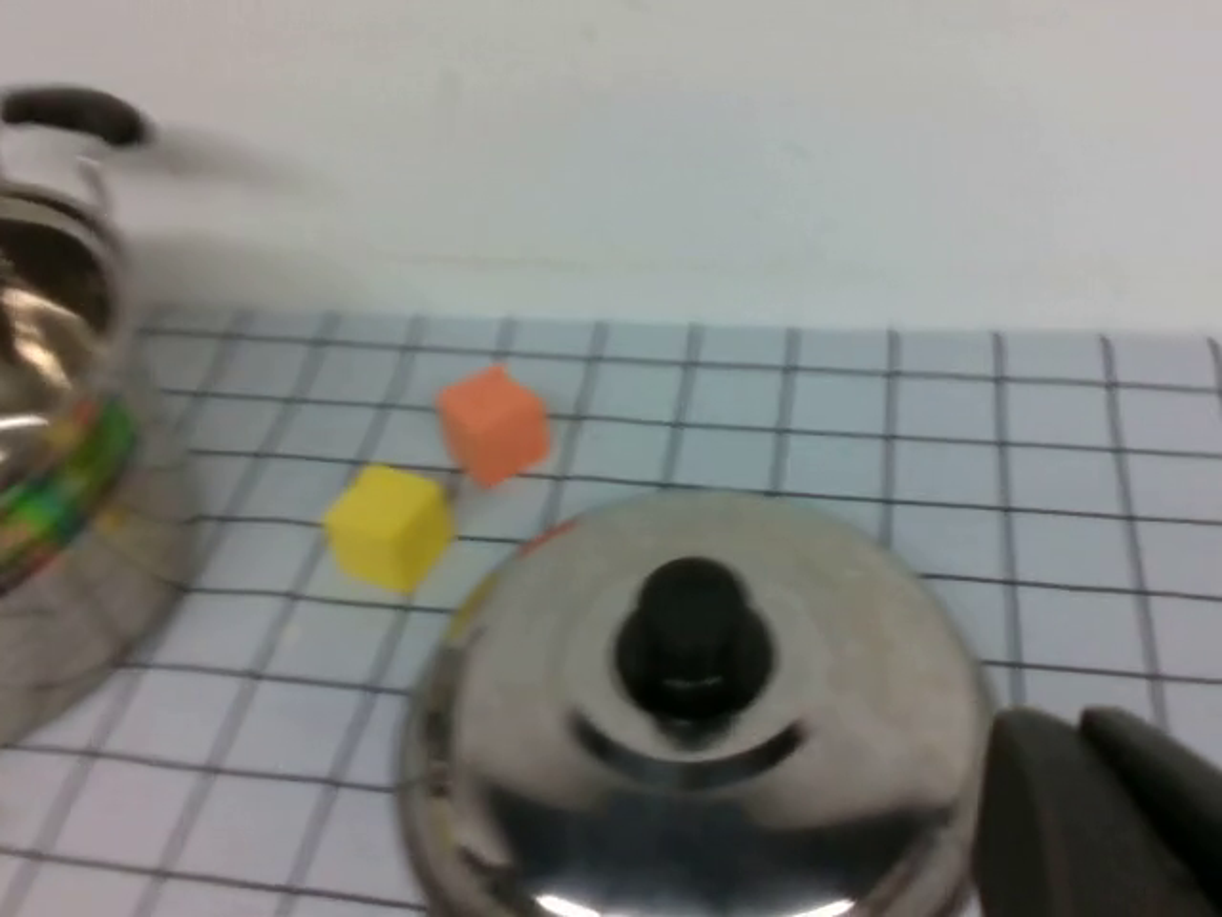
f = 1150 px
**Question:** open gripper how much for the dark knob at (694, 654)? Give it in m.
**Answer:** About 0.050 m.

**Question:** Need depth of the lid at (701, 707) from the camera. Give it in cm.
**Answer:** Estimated at 37.5 cm.

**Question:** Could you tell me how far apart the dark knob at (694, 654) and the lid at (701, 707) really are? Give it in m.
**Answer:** About 0.023 m, straight-line.

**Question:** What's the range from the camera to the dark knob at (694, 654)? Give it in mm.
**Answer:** Close to 363 mm.

